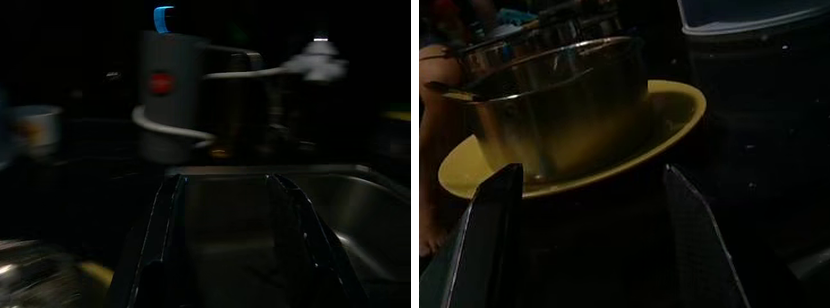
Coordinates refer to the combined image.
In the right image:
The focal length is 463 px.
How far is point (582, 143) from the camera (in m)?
0.295
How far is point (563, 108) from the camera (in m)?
0.288
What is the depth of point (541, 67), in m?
0.410
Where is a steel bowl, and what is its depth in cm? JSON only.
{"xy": [557, 105], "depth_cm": 28.7}
